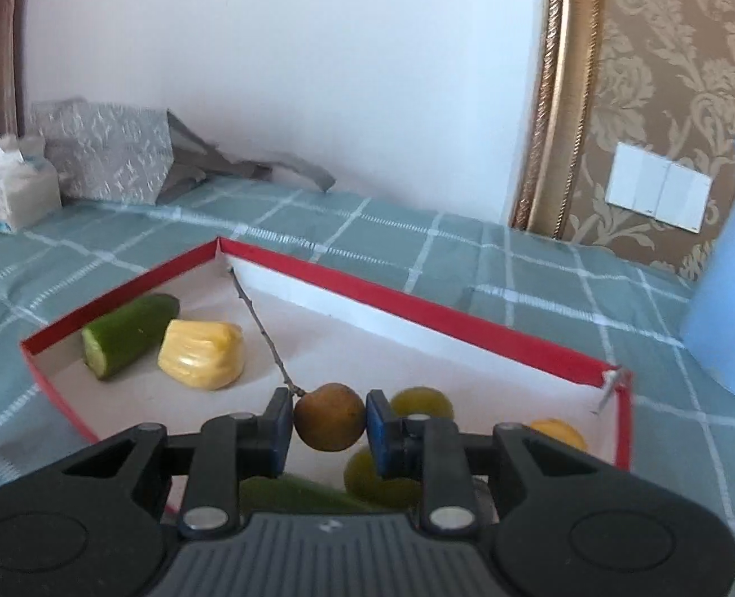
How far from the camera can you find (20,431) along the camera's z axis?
17.0 cm

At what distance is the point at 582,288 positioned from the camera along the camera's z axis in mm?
400

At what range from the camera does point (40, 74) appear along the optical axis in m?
0.73

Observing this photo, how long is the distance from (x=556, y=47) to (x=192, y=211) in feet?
1.64

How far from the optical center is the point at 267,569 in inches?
1.80

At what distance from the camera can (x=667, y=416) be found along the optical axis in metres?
0.24

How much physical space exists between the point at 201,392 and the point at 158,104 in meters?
0.74

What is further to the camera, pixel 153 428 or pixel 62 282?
pixel 62 282

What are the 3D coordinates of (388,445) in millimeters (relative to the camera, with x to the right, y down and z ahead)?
(6, 35, 97)

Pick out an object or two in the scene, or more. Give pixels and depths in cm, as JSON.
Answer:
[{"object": "red tray", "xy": [398, 300], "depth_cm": 28.0}, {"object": "round brown fruit", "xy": [329, 416], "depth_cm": 12.2}]

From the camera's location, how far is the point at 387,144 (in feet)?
2.16

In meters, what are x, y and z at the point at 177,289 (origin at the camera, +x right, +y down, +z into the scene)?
(-0.141, -0.007, 0.292)

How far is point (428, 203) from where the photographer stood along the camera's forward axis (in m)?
0.69

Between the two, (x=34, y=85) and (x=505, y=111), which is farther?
(x=34, y=85)

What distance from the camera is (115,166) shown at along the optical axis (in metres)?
0.44

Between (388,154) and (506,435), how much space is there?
0.64 metres

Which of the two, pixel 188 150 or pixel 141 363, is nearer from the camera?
pixel 141 363

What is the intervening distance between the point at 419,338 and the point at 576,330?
15.3 centimetres
